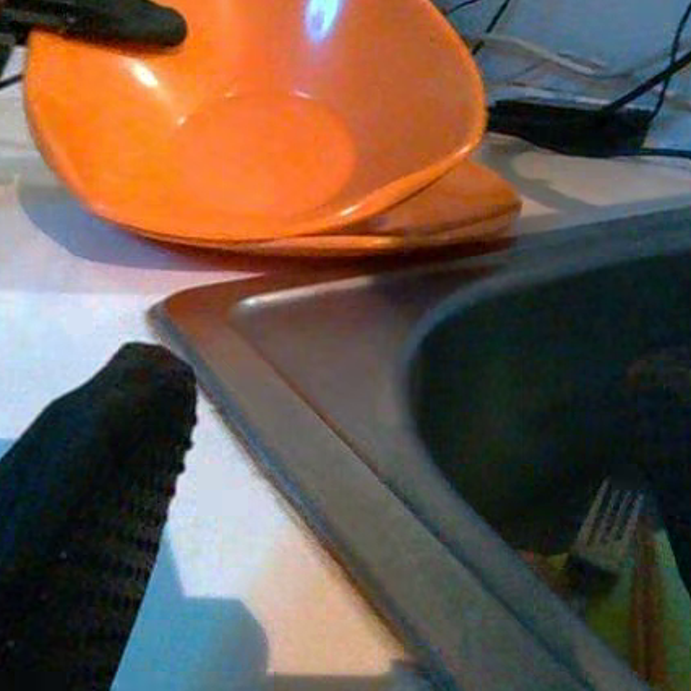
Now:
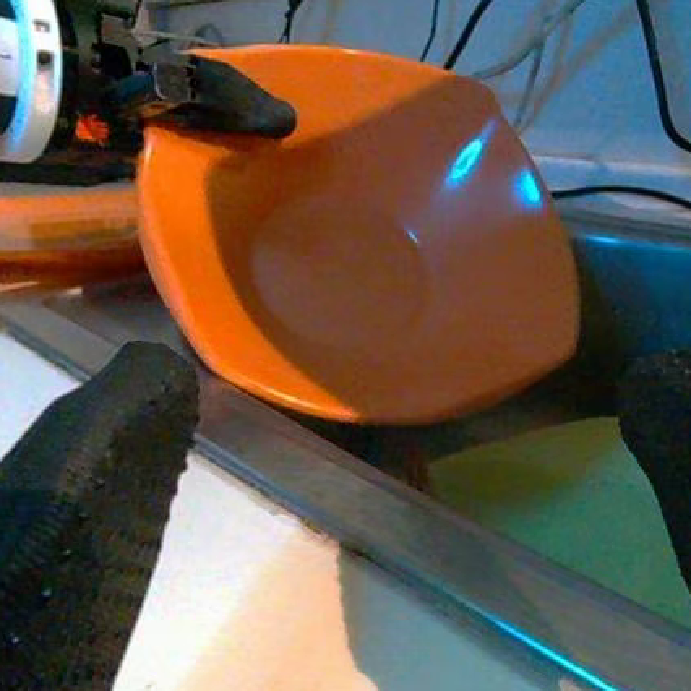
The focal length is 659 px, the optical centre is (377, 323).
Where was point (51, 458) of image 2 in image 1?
on the gripper
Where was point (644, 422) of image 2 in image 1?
on the gripper
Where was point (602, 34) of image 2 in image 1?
out of view
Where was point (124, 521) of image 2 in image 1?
on the gripper
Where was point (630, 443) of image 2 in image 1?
on the gripper
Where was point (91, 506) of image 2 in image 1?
on the gripper
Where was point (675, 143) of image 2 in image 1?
out of view
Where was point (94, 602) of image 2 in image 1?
on the gripper
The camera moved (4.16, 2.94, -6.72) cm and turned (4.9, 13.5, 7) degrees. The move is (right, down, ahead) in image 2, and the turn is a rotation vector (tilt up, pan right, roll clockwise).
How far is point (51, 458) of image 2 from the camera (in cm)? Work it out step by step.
In image 1: it moves with the camera, so can't triangulate
Depth by eye ≈ 6.8 cm
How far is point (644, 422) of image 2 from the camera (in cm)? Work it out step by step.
In image 1: it moves with the camera, so can't triangulate
Depth by eye ≈ 9.8 cm
